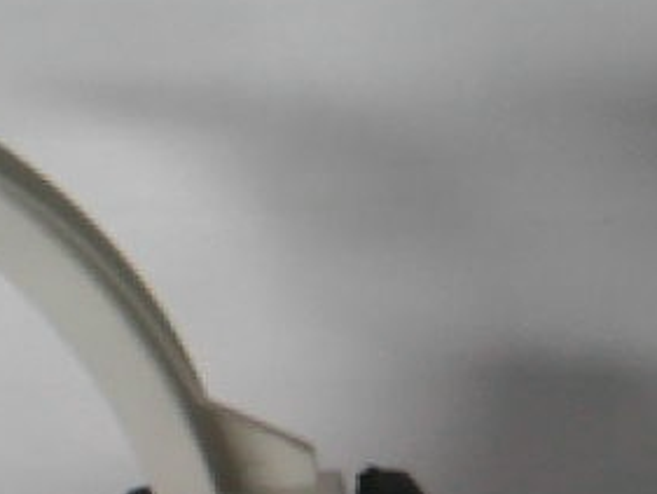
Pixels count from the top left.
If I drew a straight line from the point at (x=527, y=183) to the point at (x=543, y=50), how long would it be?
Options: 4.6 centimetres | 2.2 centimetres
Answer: 2.2 centimetres
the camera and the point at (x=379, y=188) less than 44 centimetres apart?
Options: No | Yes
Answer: Yes
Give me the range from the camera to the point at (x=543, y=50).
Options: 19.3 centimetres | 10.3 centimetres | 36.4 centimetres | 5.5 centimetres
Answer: 19.3 centimetres
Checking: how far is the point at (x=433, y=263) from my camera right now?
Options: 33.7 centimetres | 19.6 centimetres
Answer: 19.6 centimetres
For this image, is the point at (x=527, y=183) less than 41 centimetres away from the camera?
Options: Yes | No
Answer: Yes
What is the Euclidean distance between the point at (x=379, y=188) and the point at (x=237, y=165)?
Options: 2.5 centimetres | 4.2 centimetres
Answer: 2.5 centimetres
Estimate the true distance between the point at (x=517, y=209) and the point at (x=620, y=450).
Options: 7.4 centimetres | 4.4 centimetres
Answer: 4.4 centimetres
